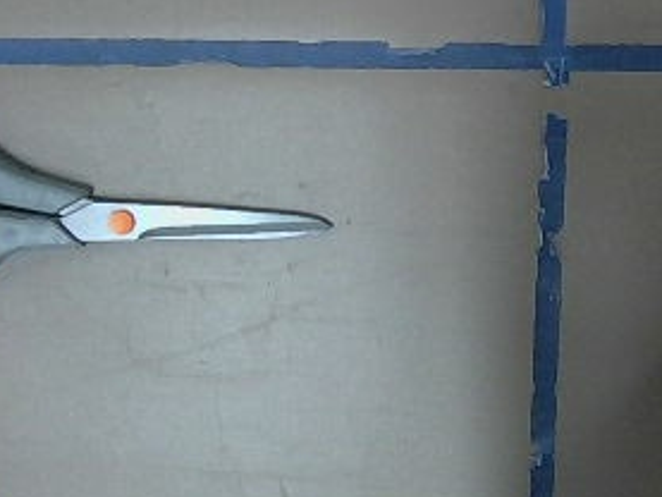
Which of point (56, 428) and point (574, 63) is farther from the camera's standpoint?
point (56, 428)

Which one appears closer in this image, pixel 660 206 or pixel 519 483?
pixel 660 206

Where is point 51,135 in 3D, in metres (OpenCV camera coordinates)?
(-0.109, -0.044, 0.439)

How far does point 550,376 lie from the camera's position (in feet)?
1.44

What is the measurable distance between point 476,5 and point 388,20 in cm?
3.4

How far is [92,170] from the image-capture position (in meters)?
0.44

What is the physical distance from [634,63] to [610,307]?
0.10 m

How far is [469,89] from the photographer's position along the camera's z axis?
0.42m

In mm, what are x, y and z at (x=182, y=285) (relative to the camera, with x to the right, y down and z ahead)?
(-59, 15, 446)

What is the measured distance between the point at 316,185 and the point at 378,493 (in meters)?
0.13

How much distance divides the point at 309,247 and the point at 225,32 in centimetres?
8.9

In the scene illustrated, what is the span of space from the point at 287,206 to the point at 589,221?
4.63 inches

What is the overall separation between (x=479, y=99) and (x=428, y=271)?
0.07m

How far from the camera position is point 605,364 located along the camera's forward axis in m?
0.43

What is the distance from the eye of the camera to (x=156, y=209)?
1.438ft

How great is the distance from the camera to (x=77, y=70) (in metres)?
0.43

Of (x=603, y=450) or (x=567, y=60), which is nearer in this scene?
(x=567, y=60)

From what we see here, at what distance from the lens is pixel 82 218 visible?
44.2cm

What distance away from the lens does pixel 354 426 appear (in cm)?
45.1

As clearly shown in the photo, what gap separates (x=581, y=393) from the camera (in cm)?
43.8

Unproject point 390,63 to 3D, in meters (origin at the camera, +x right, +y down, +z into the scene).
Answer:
(0.023, -0.071, 0.419)
